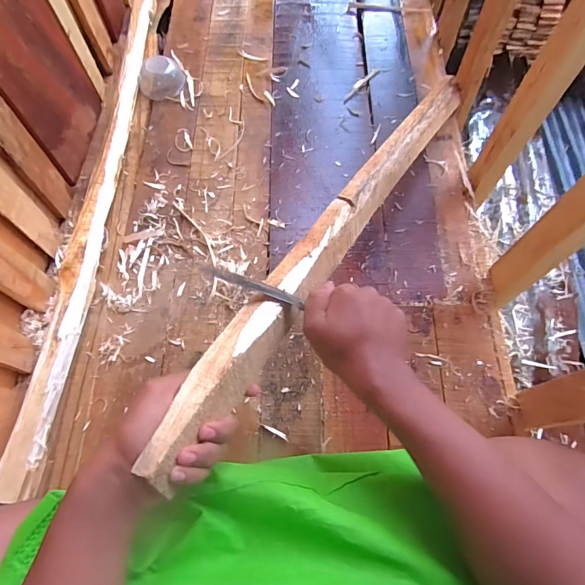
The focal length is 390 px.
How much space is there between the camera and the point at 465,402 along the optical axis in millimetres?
554

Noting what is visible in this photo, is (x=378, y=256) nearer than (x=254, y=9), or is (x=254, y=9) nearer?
(x=378, y=256)

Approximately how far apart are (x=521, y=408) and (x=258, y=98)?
713mm

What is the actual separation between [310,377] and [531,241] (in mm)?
351

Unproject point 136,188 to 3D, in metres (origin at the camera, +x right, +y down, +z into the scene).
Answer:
(-0.278, -0.186, 0.699)

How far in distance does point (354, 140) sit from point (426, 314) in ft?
1.178

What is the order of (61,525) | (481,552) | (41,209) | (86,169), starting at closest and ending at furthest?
(61,525) → (481,552) → (41,209) → (86,169)

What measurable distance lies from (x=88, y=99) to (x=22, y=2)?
0.603 feet

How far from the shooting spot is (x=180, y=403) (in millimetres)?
314

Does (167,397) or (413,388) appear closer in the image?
(167,397)

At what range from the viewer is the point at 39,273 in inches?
22.80

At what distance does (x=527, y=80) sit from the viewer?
0.553 metres

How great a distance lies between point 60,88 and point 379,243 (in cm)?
59.3

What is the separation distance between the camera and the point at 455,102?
746 mm

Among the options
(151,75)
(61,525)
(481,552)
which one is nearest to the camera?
(61,525)

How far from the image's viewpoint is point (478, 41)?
68.3 cm

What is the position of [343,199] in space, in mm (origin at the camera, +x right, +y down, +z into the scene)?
(64, -117, 504)

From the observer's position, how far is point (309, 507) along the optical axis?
33.7cm

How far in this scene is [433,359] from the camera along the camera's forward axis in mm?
579

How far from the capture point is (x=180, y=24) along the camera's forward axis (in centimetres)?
89.8

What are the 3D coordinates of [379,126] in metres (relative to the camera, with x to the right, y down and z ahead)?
(0.165, -0.314, 0.755)

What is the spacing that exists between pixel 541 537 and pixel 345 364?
191mm

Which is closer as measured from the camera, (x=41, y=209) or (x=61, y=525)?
(x=61, y=525)
